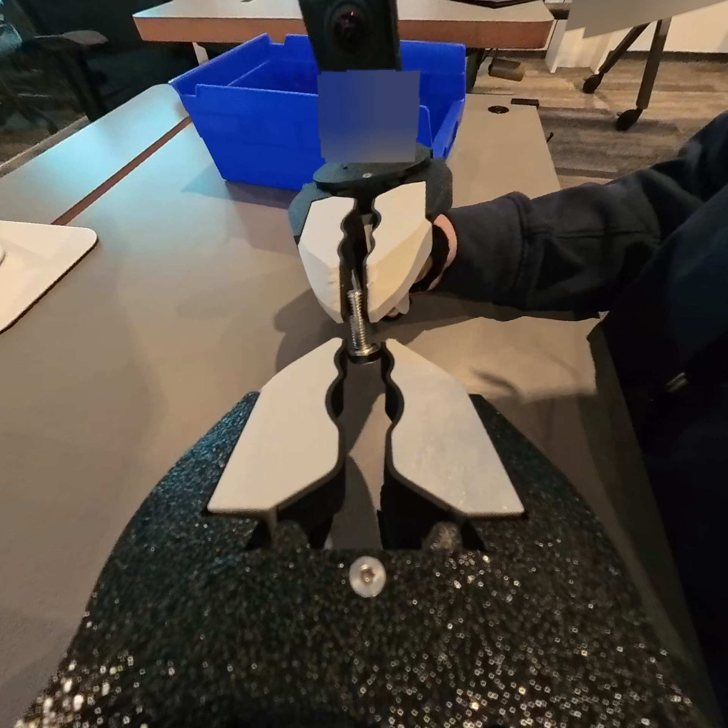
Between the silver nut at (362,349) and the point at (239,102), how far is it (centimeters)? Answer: 35.0 cm
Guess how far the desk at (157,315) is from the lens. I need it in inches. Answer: 11.0 in
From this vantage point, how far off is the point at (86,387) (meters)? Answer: 0.240 m
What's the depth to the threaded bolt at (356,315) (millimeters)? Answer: 124 mm
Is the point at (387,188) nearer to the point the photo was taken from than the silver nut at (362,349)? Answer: no
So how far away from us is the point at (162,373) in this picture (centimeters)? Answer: 24.5 cm
